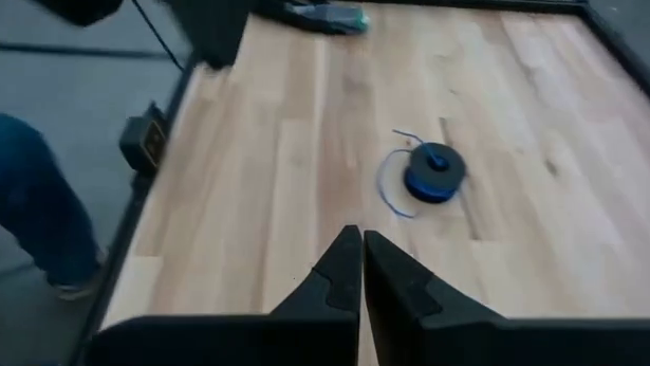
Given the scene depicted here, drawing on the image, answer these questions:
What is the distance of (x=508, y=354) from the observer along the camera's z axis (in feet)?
0.11

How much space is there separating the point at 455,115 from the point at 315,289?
1.596ft

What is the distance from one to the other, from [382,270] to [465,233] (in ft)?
1.12

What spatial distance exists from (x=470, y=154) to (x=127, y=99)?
1.63 metres

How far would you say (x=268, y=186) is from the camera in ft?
1.33

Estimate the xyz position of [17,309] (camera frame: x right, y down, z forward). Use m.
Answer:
(-0.946, 0.389, 1.058)

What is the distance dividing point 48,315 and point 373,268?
1.35 meters

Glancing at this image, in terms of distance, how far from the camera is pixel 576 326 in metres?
0.03

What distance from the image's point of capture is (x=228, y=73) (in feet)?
1.73

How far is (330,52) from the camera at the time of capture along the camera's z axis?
0.57 meters

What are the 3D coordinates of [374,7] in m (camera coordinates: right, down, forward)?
(0.098, -0.344, 0.669)

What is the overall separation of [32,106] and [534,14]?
6.399 feet

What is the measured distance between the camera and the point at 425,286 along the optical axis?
2.63 inches

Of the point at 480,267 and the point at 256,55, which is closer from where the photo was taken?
the point at 480,267

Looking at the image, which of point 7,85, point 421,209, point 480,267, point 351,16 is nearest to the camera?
point 480,267

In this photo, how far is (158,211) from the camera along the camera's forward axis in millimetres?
380

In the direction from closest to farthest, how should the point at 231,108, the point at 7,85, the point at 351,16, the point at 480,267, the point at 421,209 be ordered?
the point at 480,267 → the point at 421,209 → the point at 231,108 → the point at 351,16 → the point at 7,85

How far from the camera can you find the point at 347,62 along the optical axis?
0.56 metres

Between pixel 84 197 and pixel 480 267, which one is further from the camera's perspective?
pixel 84 197

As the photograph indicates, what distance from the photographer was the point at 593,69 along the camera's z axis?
1.925ft

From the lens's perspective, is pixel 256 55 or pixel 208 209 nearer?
pixel 208 209

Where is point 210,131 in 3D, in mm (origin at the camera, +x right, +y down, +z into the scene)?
(-151, -68, 454)

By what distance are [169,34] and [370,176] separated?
1.94 metres
